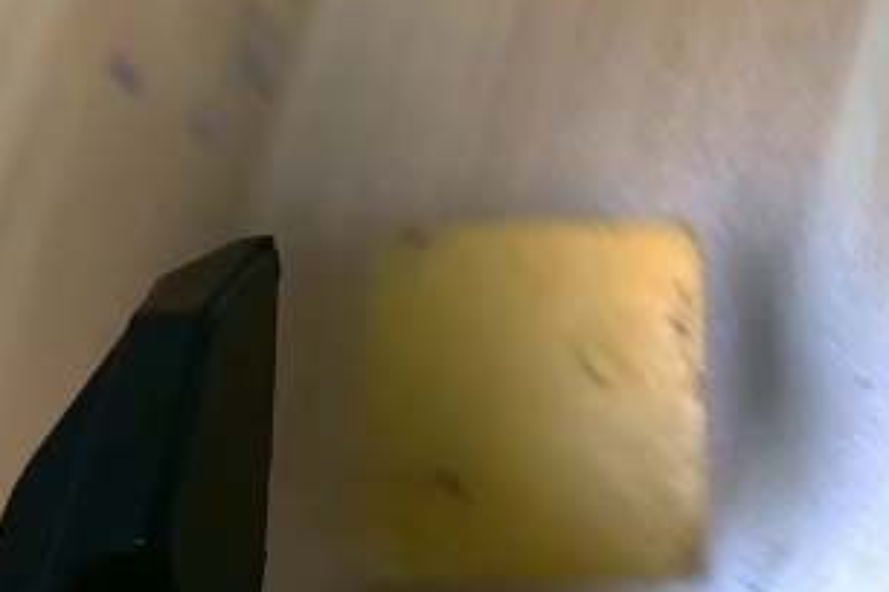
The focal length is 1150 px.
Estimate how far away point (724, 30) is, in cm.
17.8
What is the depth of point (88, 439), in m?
0.08
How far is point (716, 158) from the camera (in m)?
0.17
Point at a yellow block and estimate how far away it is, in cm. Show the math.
Pixel: (533, 346)
Edge pixels: (537, 224), (537, 578)
Size in pixels = 578 - 224 = 354 px
True size: about 4.0 cm
Distance from the camera = focal length * true size / size in pixels = 1150 * 4.0 / 354 = 13.0 cm
